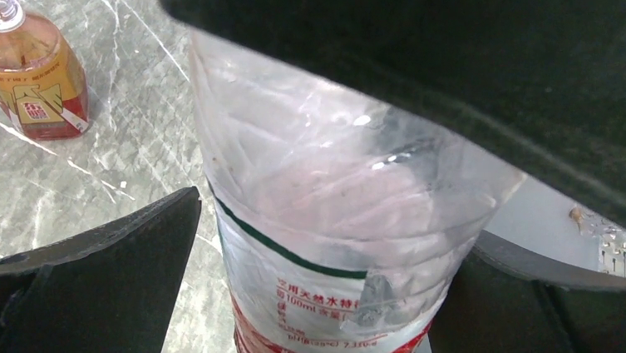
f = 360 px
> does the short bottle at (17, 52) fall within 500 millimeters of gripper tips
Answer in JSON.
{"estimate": true}
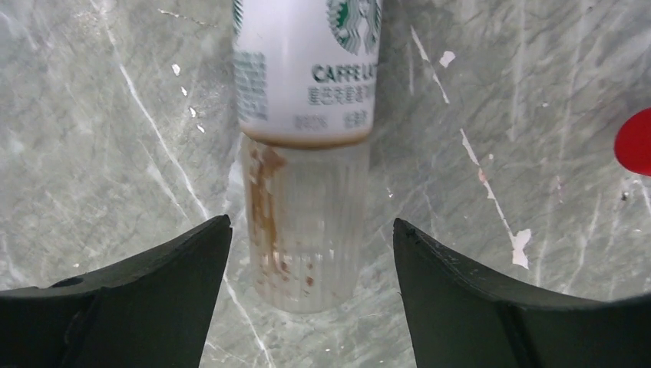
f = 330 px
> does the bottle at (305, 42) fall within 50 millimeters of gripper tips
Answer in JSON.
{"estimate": false}
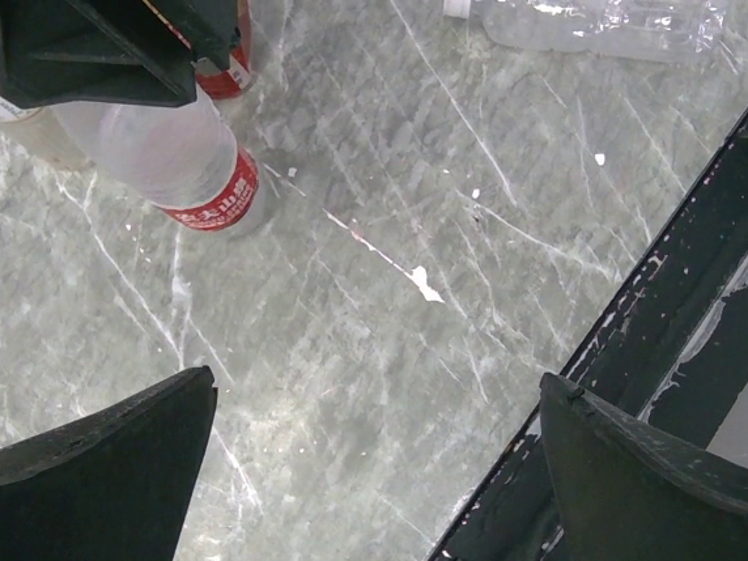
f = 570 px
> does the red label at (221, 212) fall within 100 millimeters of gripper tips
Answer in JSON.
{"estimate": false}
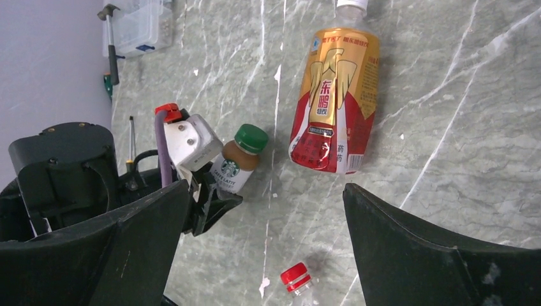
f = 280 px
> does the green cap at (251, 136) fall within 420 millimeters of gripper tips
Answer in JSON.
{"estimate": true}
